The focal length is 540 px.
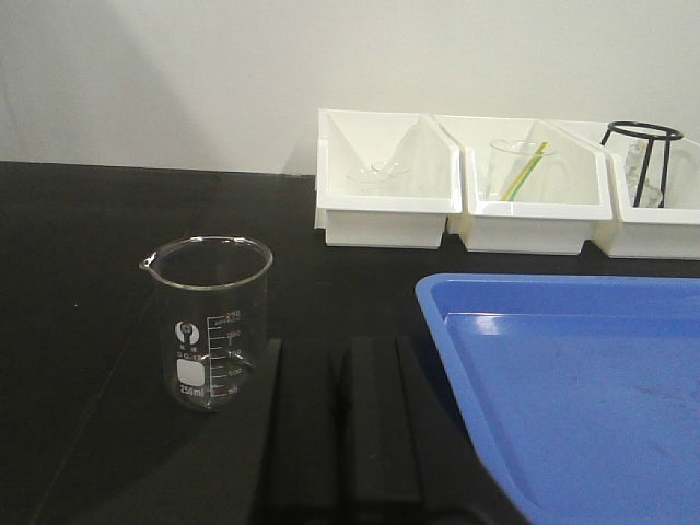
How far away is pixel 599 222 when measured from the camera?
571 mm

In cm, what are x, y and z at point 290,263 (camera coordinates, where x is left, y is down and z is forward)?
(4.3, 2.2, 55.5)

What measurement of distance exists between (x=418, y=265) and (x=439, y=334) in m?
0.179

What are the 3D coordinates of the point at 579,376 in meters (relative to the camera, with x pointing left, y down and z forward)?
(-0.184, 0.100, 0.402)

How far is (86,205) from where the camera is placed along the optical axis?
67.6cm

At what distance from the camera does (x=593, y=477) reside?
0.312 meters

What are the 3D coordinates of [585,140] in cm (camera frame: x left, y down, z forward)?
(-29.8, -12.0, 63.4)

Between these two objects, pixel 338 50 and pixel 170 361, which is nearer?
pixel 170 361

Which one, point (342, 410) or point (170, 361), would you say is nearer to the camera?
point (342, 410)

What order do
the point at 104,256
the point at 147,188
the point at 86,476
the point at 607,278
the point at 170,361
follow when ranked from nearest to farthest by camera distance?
the point at 86,476, the point at 170,361, the point at 607,278, the point at 104,256, the point at 147,188

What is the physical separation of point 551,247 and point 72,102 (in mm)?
683

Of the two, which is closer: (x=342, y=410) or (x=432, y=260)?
(x=342, y=410)

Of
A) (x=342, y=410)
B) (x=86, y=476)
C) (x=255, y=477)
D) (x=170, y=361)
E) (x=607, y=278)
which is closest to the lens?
(x=255, y=477)

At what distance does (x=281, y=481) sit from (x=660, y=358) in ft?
1.463

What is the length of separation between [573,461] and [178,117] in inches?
26.86

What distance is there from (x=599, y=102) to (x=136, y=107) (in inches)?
26.85

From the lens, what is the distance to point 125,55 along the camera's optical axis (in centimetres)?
76.4

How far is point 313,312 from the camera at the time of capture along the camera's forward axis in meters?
0.470

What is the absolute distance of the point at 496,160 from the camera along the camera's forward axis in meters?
0.630

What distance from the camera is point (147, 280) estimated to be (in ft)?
1.671

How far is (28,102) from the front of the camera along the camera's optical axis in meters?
0.789

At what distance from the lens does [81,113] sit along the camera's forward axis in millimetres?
796

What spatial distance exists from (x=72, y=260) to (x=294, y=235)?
0.753 feet
